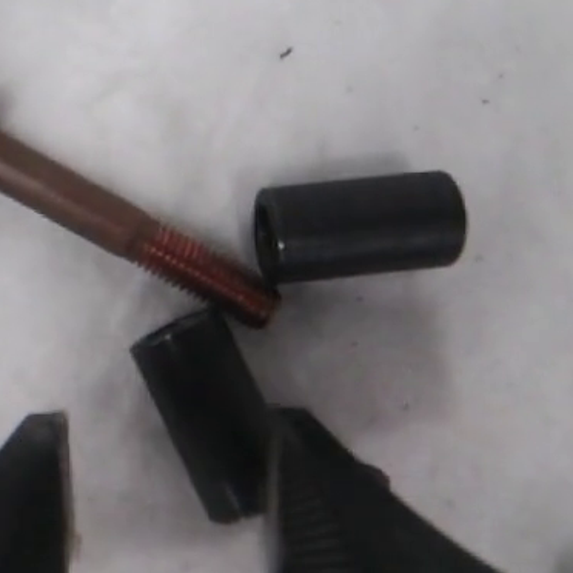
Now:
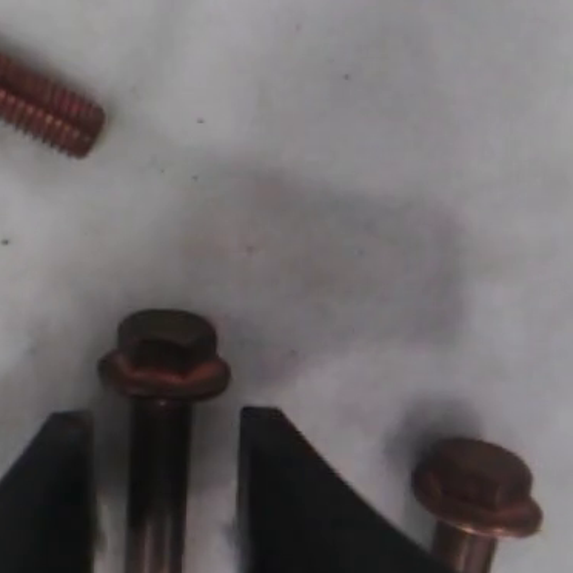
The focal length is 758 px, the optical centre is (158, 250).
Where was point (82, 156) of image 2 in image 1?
[259, 327]
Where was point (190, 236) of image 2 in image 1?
[351, 395]
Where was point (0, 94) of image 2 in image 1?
[202, 278]
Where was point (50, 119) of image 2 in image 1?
[239, 297]
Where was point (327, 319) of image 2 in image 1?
[477, 473]
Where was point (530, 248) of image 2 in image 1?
out of view
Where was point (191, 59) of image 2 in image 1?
hidden
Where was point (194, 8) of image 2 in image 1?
hidden
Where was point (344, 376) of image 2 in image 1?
[496, 528]
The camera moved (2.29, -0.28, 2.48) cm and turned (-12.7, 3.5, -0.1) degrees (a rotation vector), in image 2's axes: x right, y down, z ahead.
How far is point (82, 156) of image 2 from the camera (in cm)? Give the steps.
Same point in image 1: (259, 327)
Lens distortion: small
Corrected for the turn = (259, 327) rotated by (12.7, -3.5, 0.1) degrees = (212, 158)
Disparity in x = 212 - 82 = 130 px
Pixels from centre = 212 - 158 = 54 px
Depth = (focal length * move right - pixels from centre * move ahead) / disparity = (758 * 2.29 - 54 * 2.48) / 130 = (1735.82 - 133.92) / 130 = 1601.9 / 130 = 12.3 cm
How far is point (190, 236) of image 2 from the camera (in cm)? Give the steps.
Same point in image 1: (351, 395)
Lens distortion: small
Corrected for the turn = (351, 395) rotated by (12.7, -3.5, 0.1) degrees = (299, 225)
Disparity in x = 299 - 190 = 109 px
Pixels from centre = 299 - 158 = 141 px
Depth = (focal length * move right - pixels from centre * move ahead) / disparity = (758 * 2.29 - 141 * 2.48) / 109 = (1735.82 - 349.68) / 109 = 1386.14 / 109 = 12.7 cm
